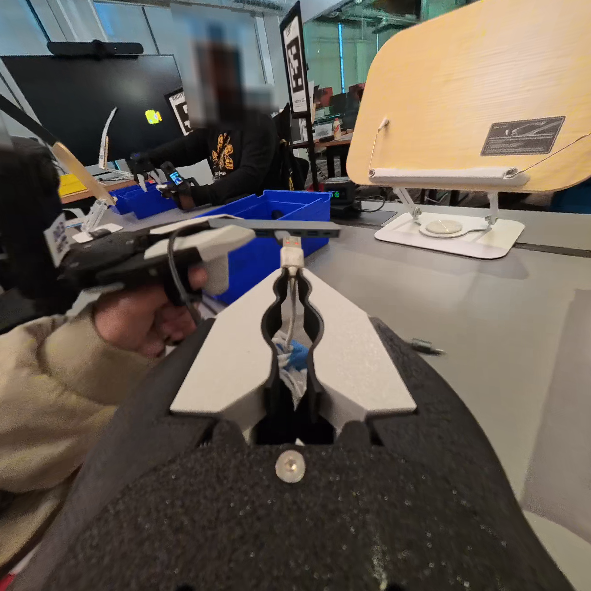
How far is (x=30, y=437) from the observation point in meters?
0.19

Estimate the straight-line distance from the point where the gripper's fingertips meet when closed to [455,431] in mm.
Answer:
112

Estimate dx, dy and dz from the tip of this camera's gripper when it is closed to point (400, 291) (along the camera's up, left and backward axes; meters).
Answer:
(-0.009, -0.156, -0.213)

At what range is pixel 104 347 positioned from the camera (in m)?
0.21

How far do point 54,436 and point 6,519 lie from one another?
0.366 feet

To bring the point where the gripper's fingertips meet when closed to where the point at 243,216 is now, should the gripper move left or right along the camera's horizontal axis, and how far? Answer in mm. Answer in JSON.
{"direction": "left", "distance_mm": 123}

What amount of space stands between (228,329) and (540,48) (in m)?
0.48

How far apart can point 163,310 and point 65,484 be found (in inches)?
7.35

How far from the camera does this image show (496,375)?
9.27 inches

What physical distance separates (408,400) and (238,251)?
1.129 feet

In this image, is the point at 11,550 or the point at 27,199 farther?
the point at 11,550

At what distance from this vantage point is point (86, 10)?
10.600 ft

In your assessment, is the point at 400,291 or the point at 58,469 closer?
the point at 58,469

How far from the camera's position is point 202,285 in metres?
0.22

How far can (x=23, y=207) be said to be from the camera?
0.523 feet

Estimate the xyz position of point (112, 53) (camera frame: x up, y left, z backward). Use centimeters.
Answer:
(265.9, 200.4, -271.9)

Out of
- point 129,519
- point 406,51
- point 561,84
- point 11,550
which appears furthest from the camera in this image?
point 406,51

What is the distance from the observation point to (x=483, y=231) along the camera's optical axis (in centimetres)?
45.9

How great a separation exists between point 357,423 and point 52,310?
25.2 centimetres

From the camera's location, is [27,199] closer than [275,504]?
No

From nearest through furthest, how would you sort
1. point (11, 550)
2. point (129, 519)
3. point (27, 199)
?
point (129, 519), point (27, 199), point (11, 550)

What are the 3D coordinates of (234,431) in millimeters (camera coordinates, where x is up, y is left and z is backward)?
(-32, 14, -59)

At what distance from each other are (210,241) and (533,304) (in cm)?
37.4

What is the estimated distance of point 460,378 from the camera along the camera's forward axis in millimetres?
239

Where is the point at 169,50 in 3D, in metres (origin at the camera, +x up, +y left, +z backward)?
(4.059, 2.082, -4.105)

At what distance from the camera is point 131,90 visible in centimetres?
295.8

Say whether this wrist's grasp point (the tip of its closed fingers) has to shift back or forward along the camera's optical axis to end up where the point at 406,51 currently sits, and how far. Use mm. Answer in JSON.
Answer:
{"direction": "forward", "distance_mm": 245}
